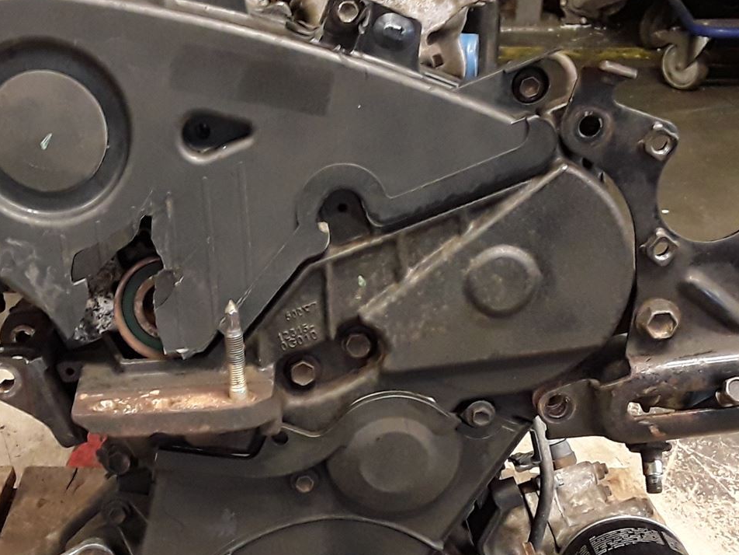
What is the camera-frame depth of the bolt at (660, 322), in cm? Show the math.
Edges: (635, 320), (680, 320)
Actual span across the line of sight ≈ 2.5 cm
Span in the image = 680 − 635 = 45 px
Focal length ≈ 1290 px
Depth = focal length × actual span / span in the image = 1290 × 2.5 / 45 = 71.7 cm
